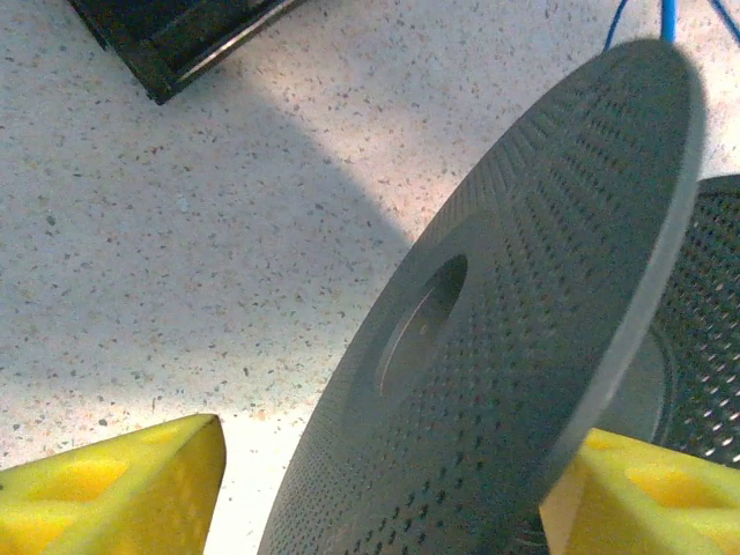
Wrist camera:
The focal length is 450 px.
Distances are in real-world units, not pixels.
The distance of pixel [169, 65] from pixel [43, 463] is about 0.193 meters.
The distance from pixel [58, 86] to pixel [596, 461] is 0.287 meters.
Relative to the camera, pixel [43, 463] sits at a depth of 0.071 meters.
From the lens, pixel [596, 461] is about 0.071 meters away.
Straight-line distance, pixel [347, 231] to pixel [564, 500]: 0.191 meters.
